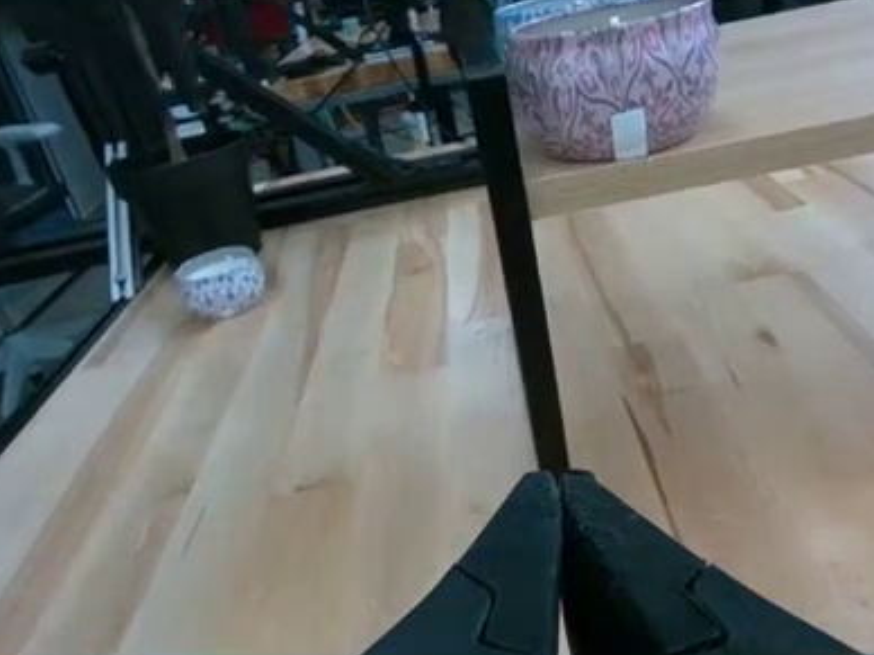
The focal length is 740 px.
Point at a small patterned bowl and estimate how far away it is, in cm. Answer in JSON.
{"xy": [217, 277], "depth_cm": 54.0}
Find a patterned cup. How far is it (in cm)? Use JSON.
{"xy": [622, 57], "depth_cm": 19.1}
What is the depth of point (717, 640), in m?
0.061
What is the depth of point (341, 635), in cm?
27.4
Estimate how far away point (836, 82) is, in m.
0.243
